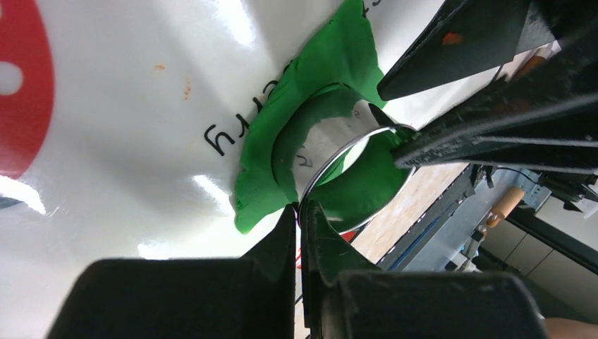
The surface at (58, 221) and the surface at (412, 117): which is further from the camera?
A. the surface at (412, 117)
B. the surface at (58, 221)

A. the surface at (412, 117)

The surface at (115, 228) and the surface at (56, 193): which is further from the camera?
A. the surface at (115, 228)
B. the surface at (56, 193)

A. the surface at (115, 228)

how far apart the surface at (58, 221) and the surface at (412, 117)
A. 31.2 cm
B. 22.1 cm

B. 22.1 cm

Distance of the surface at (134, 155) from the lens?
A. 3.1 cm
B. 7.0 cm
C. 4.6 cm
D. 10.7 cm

D. 10.7 cm

